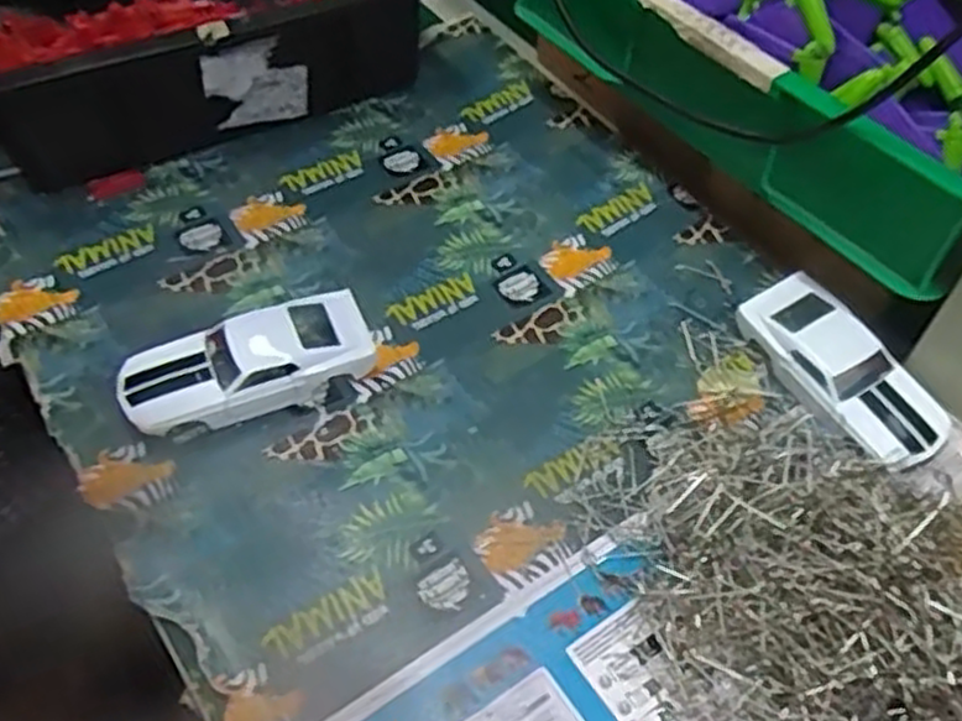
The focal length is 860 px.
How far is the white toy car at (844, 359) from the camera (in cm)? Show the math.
Edge pixels: (762, 290), (931, 458)
True size: about 13.6 cm
Apparent size = sqrt((931 - 762)^2 + (458 - 290)^2) = 238 px
Depth = focal length * true size / apparent size = 860 * 13.6 / 238 = 49.1 cm
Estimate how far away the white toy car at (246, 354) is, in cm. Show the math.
Edge pixels: (117, 400), (372, 334)
True size: about 14.6 cm
Apparent size = sqrt((372 - 117)^2 + (400 - 334)^2) = 263 px
Depth = focal length * true size / apparent size = 860 * 14.6 / 263 = 47.7 cm
